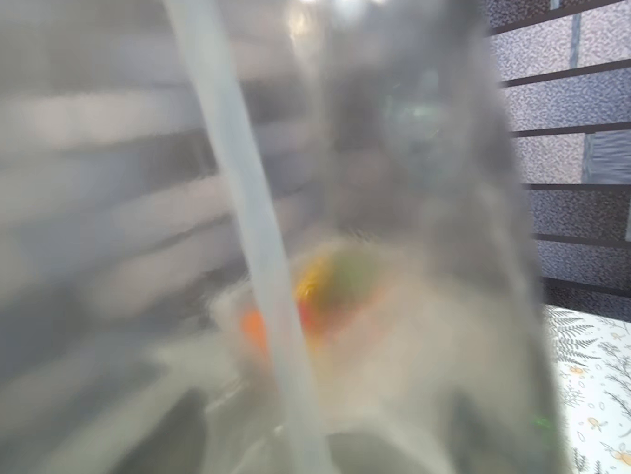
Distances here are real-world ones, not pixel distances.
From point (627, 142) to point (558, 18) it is 21.0 centimeters.
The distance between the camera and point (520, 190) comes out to 58.4 centimeters.
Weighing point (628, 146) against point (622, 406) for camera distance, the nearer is point (622, 406).
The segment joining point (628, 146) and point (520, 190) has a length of 15.9 centimeters.
